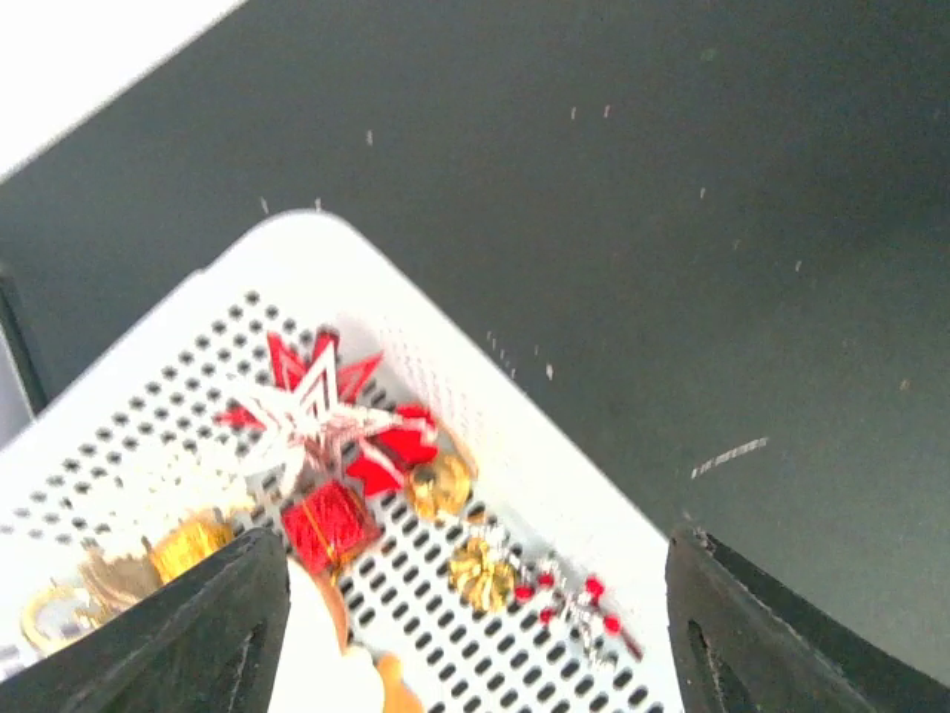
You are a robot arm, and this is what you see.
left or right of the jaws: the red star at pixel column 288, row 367 Left.
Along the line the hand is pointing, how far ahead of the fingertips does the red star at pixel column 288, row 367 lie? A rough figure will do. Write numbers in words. Eight inches.
